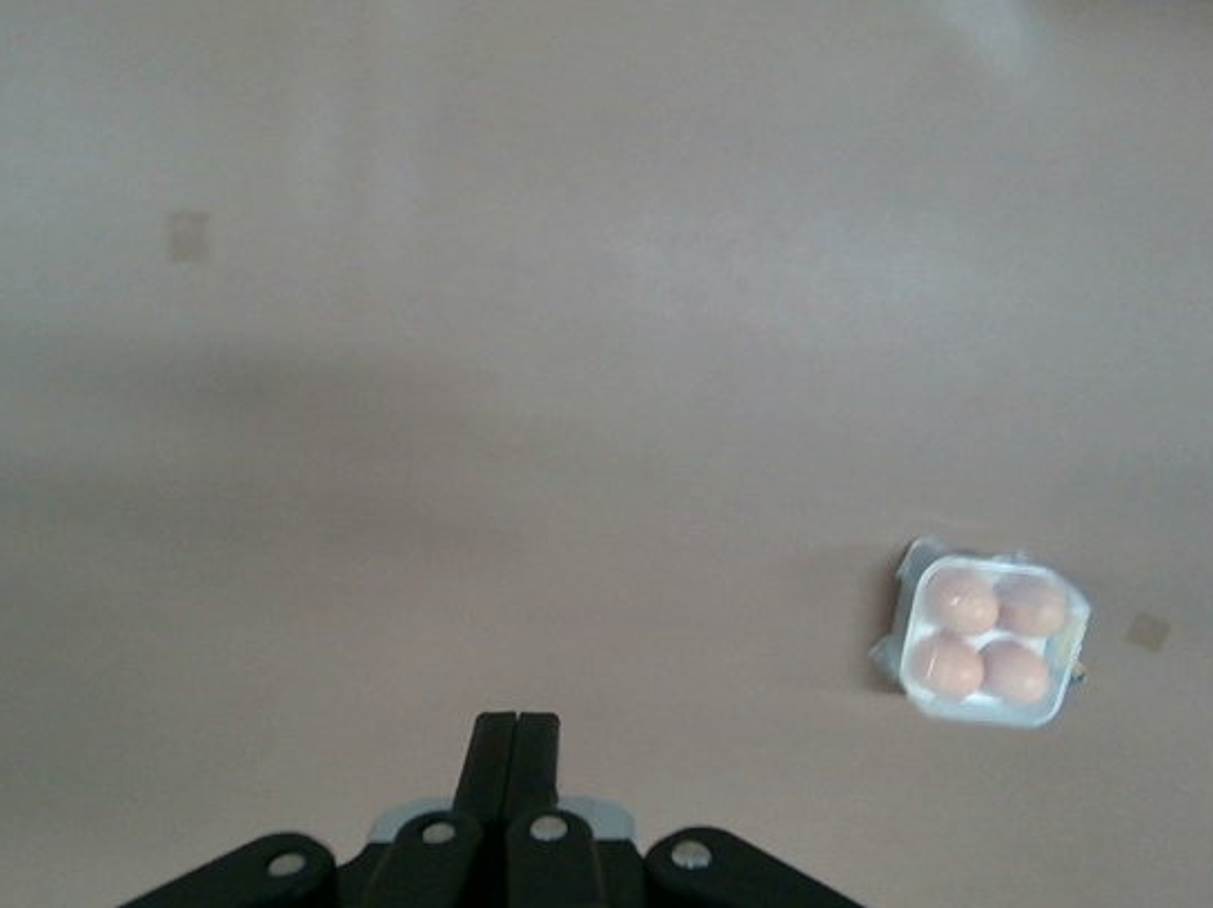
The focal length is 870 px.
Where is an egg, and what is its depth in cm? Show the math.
Pixel: (962, 604)
Endpoints: (951, 631), (972, 570)
Apparent size = sqrt((972 - 951)^2 + (631 - 570)^2) = 65 px
True size ≈ 4.1 cm
Depth = focal length * true size / apparent size = 870 * 4.1 / 65 = 54.9 cm
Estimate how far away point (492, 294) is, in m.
0.53
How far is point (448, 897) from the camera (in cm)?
10.2
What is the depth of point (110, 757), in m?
0.56
